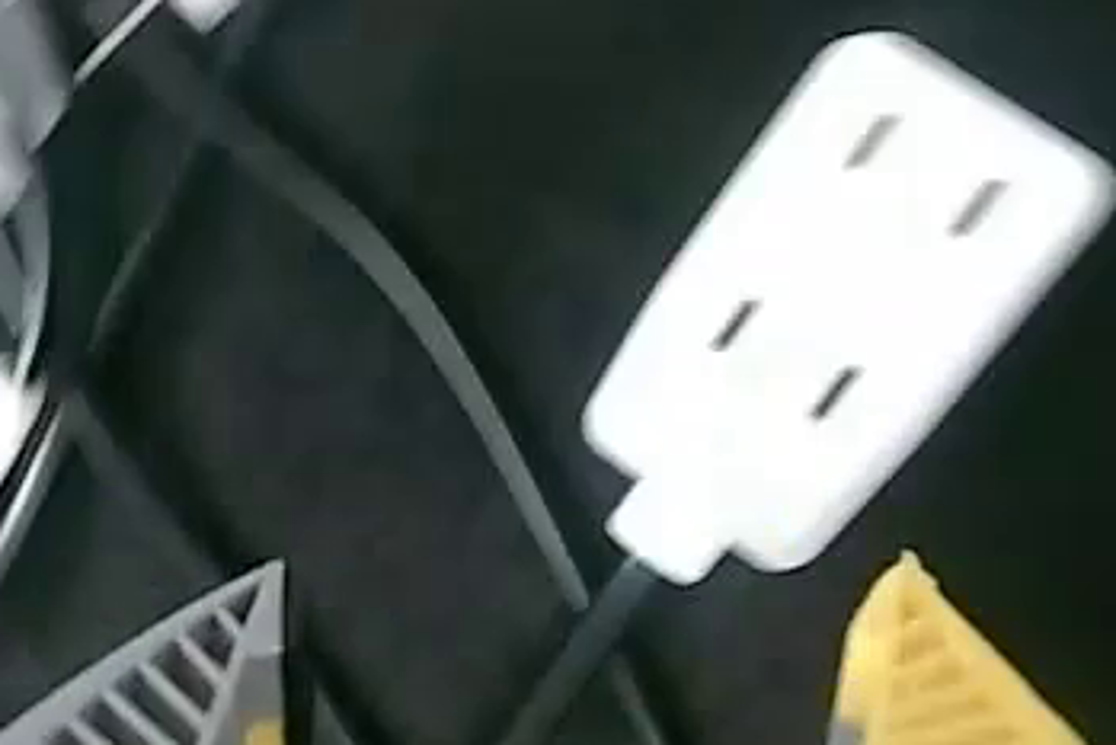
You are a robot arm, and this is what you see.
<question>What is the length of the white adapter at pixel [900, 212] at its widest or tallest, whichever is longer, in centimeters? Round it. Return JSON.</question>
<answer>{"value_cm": 6}</answer>
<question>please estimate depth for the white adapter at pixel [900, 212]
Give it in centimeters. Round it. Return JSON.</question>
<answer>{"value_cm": 15}</answer>
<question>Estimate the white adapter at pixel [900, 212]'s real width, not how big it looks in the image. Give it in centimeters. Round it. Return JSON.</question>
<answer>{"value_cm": 3}</answer>
